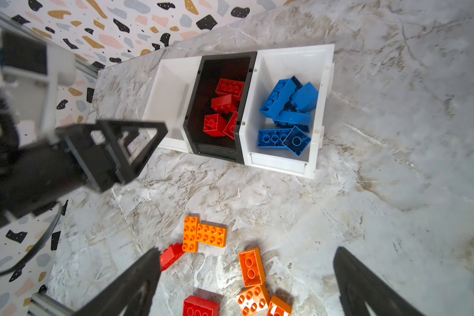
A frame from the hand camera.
<question>Determine whether a 20 centimetres forward translation of the gripper moves the fingertips beyond the point level with the white bin at (306, 63).</question>
<answer>nope</answer>
<question>Sideways direction to move the gripper away from the white bin at (306, 63)?</question>
<answer>left</answer>
<question>I'm trying to figure out the layout here. Is the brick at (211, 235) on the left or the right of the white bin at (306, 63) in the photo?</question>
<answer>left</answer>
<question>What camera-frame translation would place the orange lego at (250, 259) exactly where the brick at (211, 235) is (left/right, up/down, forward/back)?</question>
<answer>left 7.4 centimetres, then up 2.2 centimetres, then forward 4.1 centimetres</answer>
<question>The white bin at (306, 63) is the goal: which vertical direction on screen gets the orange lego at (250, 259) there?</question>
<answer>up</answer>
